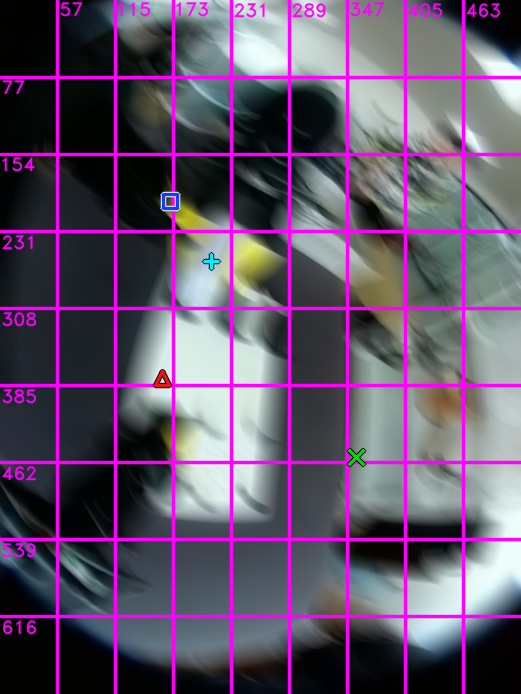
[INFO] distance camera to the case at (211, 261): 11.2 centimetres
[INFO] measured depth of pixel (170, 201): 7.2 centimetres
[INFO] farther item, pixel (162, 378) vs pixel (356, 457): pixel (356, 457)
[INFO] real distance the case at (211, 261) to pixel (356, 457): 147.3 centimetres
